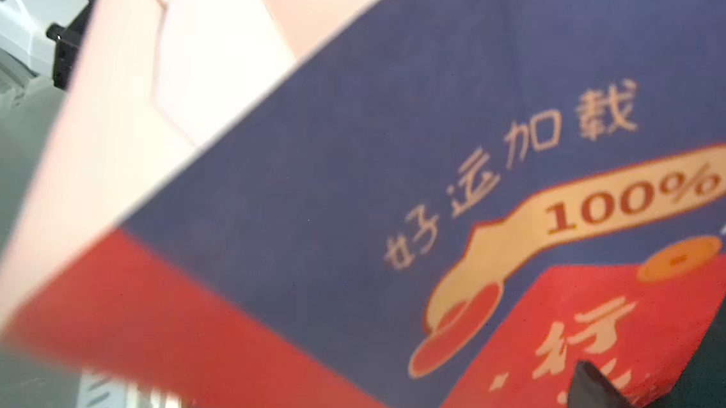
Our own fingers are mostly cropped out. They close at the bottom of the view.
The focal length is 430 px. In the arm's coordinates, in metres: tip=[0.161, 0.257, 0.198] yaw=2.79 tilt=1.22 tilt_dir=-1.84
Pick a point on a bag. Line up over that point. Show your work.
Bag: at (463, 63)
Going straight down, the gripper lands at: (407, 390)
Error right in the image ≈ 0.021 m
Error up in the image ≈ 0.017 m
Image right, in the arm's axes = (cos(yaw), sin(yaw)) = (cos(2.79), sin(2.79)) = (-0.939, 0.344)
Image up, in the arm's axes = (-sin(yaw), cos(yaw)) = (-0.344, -0.939)
Move = error right × image right + error up × image up = 0.021 × (-0.939, 0.344) + 0.017 × (-0.344, -0.939) = (-0.026, -0.009) m
Goal = tip + move = (0.161, 0.257) + (-0.026, -0.009) = (0.135, 0.248) m
Length of the move = √((-0.026)² + (-0.009)²) = 0.028 m
Already lined up (within 0.02 m)? 0.028 ≥ 0.02, so no
